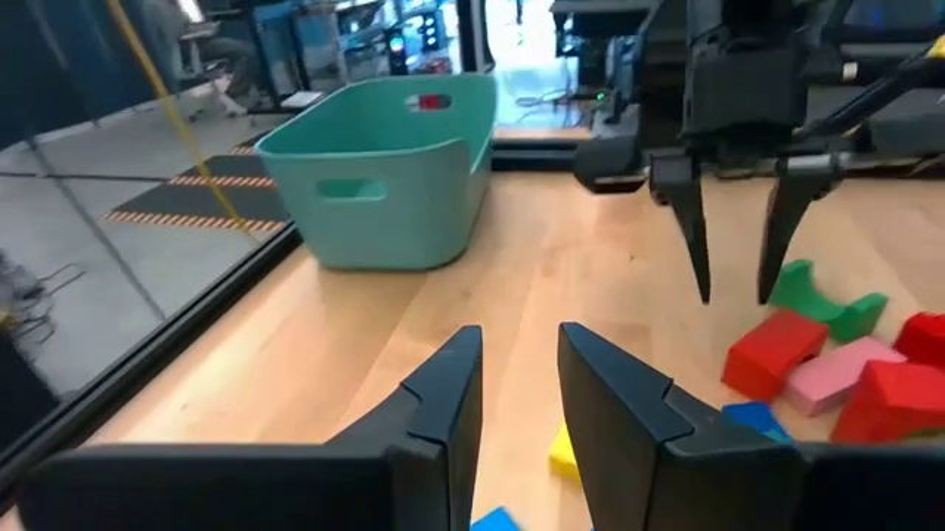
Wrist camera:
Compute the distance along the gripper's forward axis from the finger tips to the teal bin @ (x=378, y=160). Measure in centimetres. Approx. 27.3 centimetres.
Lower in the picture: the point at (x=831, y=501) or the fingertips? The point at (x=831, y=501).
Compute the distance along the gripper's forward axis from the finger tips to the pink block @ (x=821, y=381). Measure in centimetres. Approx. 14.2 centimetres.
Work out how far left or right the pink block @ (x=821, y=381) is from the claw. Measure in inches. Right by 7.5 inches.
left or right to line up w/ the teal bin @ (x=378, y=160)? Left.
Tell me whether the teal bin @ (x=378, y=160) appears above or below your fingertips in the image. Above.
